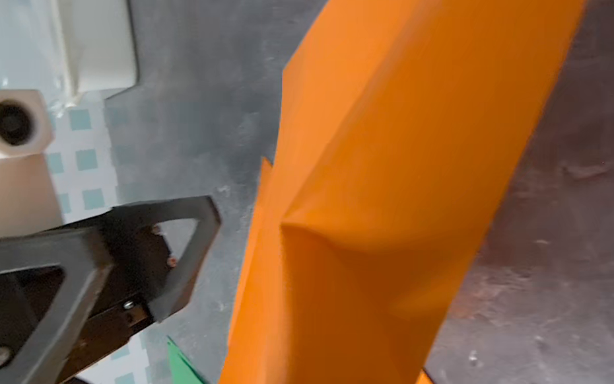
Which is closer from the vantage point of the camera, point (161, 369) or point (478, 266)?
point (478, 266)

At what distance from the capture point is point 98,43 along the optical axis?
465mm

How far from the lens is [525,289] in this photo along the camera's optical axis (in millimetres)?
142

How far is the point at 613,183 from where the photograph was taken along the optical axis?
11.7cm

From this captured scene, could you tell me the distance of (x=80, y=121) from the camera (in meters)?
0.728

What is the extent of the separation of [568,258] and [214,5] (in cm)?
26.3

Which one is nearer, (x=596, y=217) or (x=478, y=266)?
(x=596, y=217)

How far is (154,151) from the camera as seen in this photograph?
1.609 ft

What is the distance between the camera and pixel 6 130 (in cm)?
23.2

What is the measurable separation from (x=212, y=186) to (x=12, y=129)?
0.149 m

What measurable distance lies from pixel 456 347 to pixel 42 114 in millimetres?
235

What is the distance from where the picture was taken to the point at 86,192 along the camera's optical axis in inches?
28.71

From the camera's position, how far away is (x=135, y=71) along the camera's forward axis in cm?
49.2

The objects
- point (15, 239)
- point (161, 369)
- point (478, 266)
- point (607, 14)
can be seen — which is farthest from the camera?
point (161, 369)

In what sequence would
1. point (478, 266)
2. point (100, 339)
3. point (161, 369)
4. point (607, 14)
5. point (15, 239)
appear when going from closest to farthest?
point (607, 14) < point (478, 266) < point (15, 239) < point (100, 339) < point (161, 369)

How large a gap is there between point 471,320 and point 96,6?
46.2cm

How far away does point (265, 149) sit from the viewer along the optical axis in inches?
10.85

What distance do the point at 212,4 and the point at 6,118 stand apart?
0.476 ft

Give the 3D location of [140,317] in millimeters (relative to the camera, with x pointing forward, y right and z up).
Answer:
(252, -95, -67)

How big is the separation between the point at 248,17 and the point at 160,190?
27.7 cm

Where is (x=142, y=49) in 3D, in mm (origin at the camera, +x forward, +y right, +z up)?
(473, -172, 137)

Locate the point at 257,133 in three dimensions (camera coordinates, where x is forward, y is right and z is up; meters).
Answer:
(0.281, -0.031, 0.034)

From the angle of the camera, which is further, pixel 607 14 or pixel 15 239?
pixel 15 239
